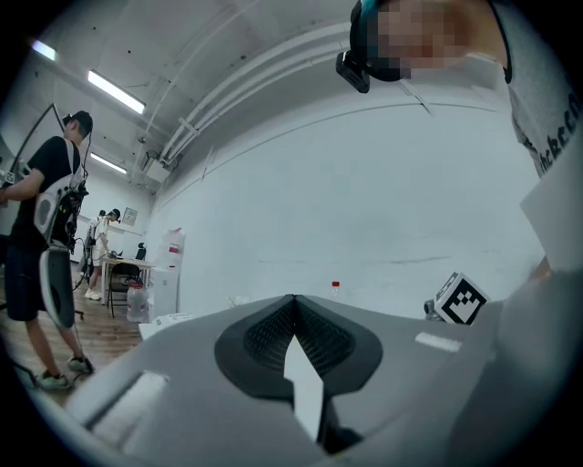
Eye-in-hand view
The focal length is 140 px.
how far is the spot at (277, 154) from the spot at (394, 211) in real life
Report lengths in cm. Around 91.8 centimeters.
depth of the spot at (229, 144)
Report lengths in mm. Its depth is about 1572 millimeters.
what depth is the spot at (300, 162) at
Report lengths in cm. Roughly 88.4 centimeters from the viewpoint.
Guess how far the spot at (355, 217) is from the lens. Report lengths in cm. Approximately 63.4 centimeters.
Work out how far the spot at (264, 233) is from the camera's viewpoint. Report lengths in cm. Roughly 85.8 centimeters from the viewpoint.
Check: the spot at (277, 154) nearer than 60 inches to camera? yes
